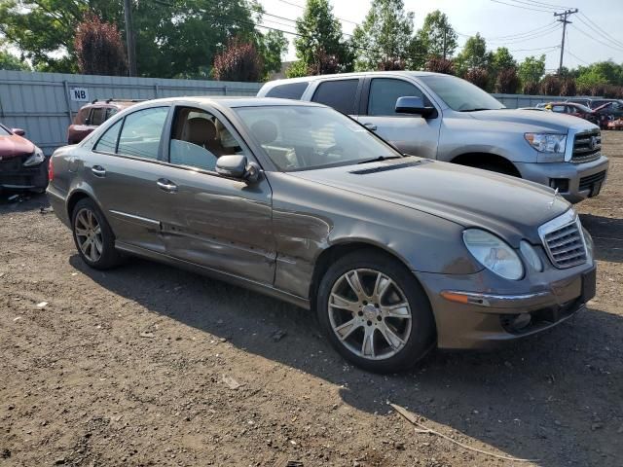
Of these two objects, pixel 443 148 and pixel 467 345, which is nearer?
pixel 467 345

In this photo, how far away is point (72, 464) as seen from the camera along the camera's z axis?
2428 mm

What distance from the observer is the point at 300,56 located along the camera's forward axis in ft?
134

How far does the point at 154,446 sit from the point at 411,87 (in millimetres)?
5215

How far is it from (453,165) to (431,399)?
1.94m

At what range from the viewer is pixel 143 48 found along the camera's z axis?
135 feet

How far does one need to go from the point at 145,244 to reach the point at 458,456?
120 inches

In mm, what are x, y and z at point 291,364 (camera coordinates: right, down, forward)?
(-125, 821, 3322)

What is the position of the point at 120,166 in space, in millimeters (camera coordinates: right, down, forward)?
(-1647, -574, 4562)

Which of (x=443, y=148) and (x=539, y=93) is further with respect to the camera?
(x=539, y=93)

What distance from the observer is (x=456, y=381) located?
10.0ft

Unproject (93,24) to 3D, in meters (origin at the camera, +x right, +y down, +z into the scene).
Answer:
(-8.71, -8.36, 21.20)

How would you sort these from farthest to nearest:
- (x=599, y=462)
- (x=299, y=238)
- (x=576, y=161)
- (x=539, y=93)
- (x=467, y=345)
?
(x=539, y=93) → (x=576, y=161) → (x=299, y=238) → (x=467, y=345) → (x=599, y=462)

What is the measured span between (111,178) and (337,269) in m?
2.49

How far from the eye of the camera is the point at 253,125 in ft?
12.8

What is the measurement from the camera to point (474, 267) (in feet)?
9.00

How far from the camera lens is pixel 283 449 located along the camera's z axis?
251 cm

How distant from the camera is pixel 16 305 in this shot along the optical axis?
4.34m

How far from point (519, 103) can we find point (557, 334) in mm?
30773

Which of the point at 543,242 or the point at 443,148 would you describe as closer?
the point at 543,242

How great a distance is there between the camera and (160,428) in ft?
8.79

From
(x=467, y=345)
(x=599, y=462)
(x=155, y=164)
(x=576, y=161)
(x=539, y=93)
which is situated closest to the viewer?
(x=599, y=462)

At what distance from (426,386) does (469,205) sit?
106cm
